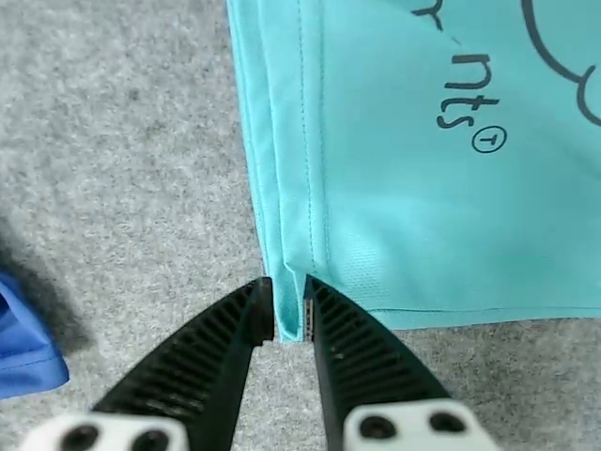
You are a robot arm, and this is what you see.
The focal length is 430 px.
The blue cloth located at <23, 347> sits 0.18 meters from the camera.
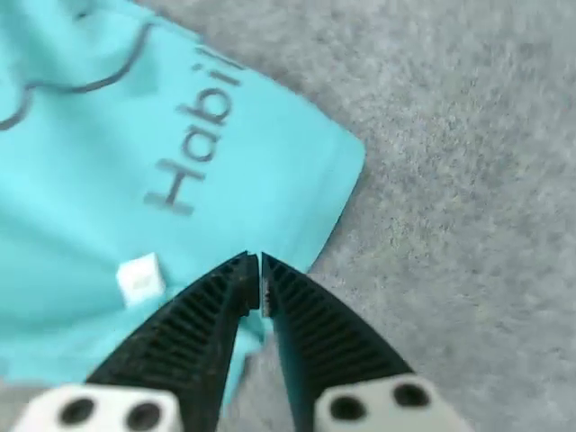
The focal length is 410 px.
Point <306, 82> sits 0.18 meters from the camera.
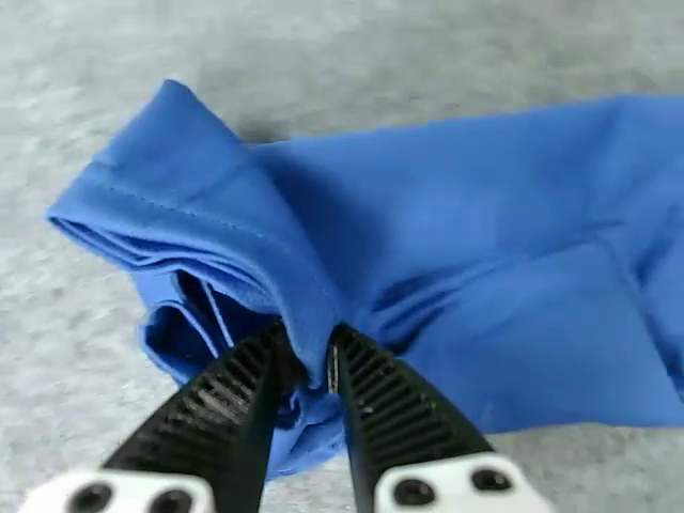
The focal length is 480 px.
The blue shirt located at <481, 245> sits 0.18 meters from the camera.
